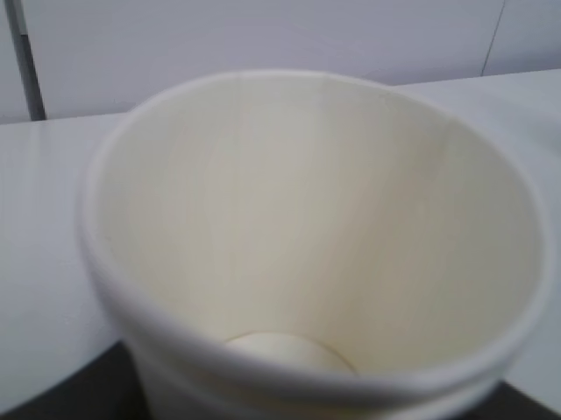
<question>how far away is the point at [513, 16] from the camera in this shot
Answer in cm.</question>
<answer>41.3 centimetres</answer>
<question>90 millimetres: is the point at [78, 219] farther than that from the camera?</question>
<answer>yes</answer>
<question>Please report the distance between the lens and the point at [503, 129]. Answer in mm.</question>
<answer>307 millimetres</answer>
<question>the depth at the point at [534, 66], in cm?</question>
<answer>46.9 centimetres</answer>
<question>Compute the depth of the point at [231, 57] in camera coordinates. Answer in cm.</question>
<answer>30.4 centimetres</answer>
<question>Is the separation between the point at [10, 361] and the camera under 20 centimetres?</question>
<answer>yes</answer>
